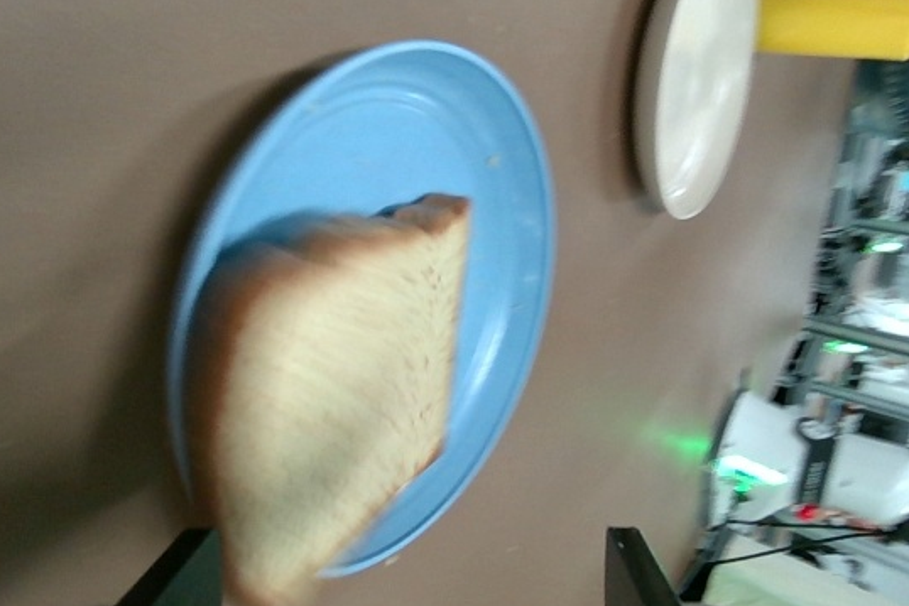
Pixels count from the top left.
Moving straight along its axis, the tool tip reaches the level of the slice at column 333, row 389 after 4 cm.
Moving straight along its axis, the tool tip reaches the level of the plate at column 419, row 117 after 10 cm.
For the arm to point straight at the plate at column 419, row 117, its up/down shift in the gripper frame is 12 cm up.
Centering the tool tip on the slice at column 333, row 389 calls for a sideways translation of 3 cm to the left.
